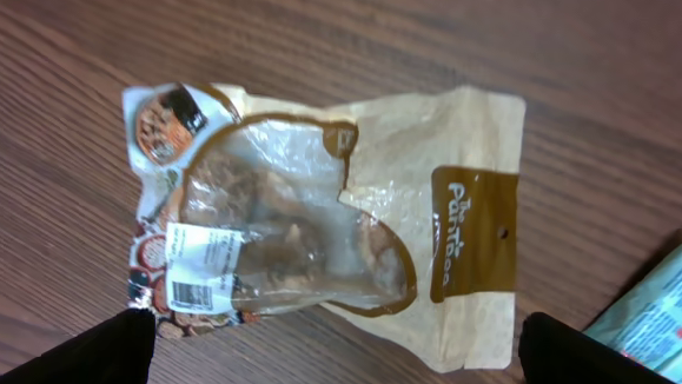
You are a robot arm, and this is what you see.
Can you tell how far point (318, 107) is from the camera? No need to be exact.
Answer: 0.23 metres
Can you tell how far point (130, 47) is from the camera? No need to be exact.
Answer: 0.23 metres
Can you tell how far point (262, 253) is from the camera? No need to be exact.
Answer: 0.20 metres
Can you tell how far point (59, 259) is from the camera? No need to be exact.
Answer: 0.24 metres
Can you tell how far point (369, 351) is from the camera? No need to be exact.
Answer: 0.23 metres
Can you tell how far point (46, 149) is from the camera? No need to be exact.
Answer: 0.24 metres
